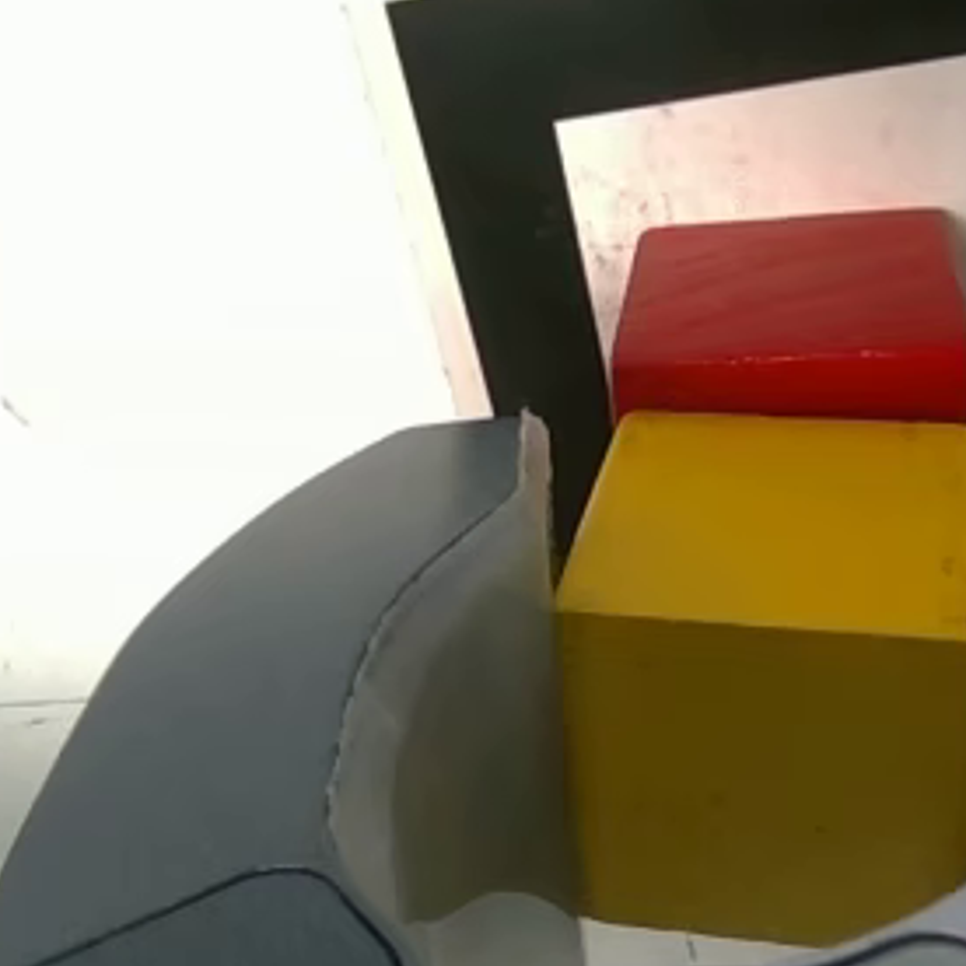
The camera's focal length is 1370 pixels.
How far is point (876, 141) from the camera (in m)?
0.173
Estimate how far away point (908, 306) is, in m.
0.150
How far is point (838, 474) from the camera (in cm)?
13.4
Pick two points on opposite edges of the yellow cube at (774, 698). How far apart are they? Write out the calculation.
True span ≈ 5.2 cm
Endpoints: (765, 934), (786, 420)
Span in pixels = √((786 - 765)² + (934 - 420)²) = 514 px
